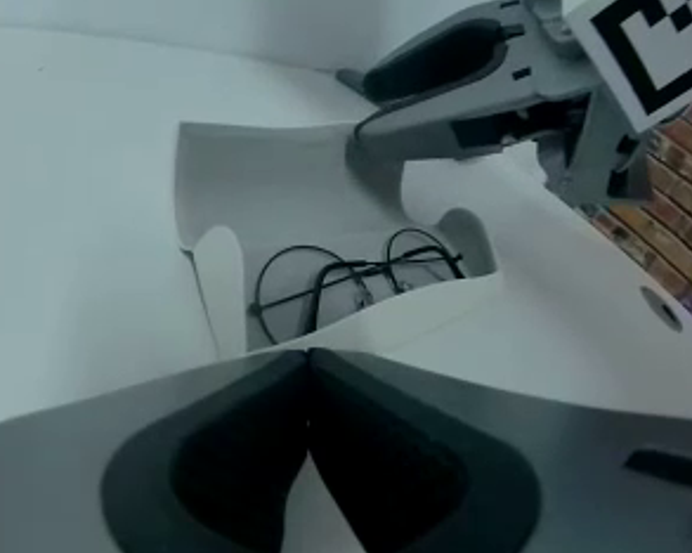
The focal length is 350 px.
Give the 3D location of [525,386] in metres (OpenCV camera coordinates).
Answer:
(0.106, 0.069, 0.210)

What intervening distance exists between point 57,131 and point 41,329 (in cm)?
13.9

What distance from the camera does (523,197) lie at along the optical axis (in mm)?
436

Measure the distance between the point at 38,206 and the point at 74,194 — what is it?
19mm

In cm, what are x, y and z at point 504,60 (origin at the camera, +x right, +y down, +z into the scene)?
(8.0, -10.0, 14.5)

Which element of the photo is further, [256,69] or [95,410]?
[256,69]

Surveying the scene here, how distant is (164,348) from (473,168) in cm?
40.6

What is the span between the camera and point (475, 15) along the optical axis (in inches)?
6.83

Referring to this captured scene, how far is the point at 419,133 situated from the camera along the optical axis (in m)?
0.165

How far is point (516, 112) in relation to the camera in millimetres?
148

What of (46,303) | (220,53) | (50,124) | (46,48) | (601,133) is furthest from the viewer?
(220,53)

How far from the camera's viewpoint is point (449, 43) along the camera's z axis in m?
0.187

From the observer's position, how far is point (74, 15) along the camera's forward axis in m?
0.233

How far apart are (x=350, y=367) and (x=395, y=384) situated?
0.67 inches

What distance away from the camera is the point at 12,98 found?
160 mm

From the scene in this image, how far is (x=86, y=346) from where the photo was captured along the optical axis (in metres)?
0.115

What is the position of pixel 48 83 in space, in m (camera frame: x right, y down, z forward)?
(-0.221, -0.130, 0.184)

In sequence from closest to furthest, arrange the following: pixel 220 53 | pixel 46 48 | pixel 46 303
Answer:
pixel 46 303, pixel 46 48, pixel 220 53

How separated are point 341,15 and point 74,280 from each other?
0.480m

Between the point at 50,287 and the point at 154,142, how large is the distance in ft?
0.413

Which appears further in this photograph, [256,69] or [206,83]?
[256,69]

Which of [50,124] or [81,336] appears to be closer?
[81,336]

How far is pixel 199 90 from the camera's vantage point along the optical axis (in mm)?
272
